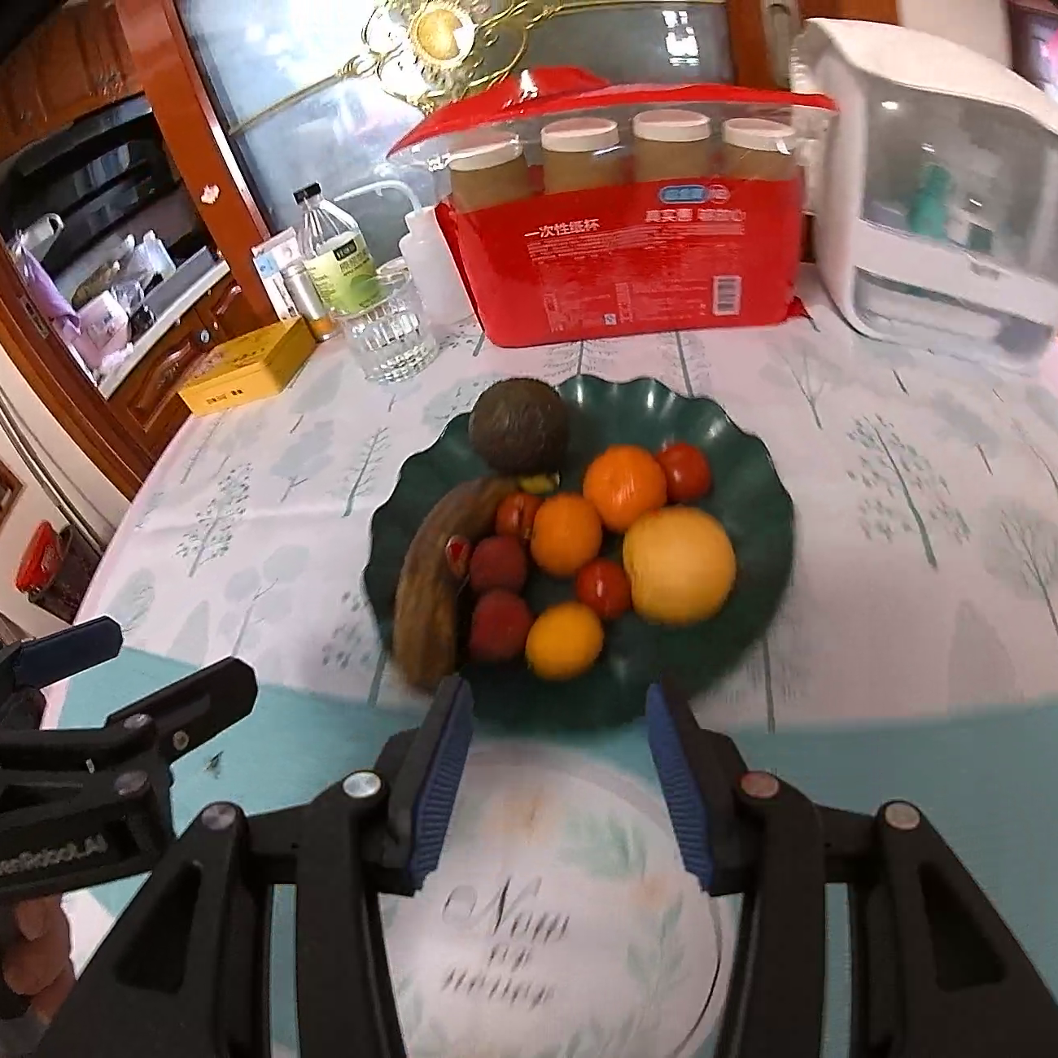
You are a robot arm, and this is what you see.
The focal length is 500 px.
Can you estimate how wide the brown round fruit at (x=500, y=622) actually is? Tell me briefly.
28 millimetres wide.
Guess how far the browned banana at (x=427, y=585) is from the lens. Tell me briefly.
Somewhere near 237 millimetres.
